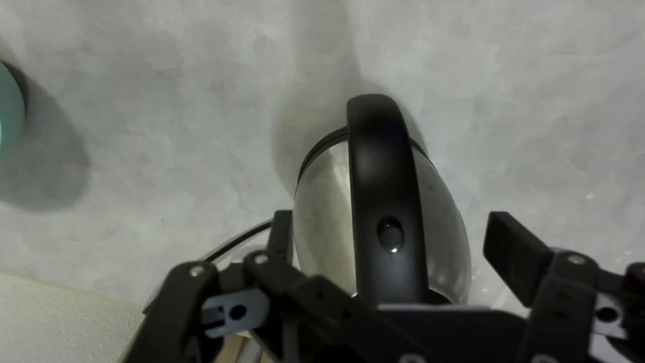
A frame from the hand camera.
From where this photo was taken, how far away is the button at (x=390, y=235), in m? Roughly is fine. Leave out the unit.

0.20

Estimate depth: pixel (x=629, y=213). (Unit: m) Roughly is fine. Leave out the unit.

0.44

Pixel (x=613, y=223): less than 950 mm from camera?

yep

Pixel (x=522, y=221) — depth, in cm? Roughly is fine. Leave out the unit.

45

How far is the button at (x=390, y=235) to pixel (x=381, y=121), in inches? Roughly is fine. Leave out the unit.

3

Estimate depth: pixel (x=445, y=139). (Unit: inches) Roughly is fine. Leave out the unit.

16

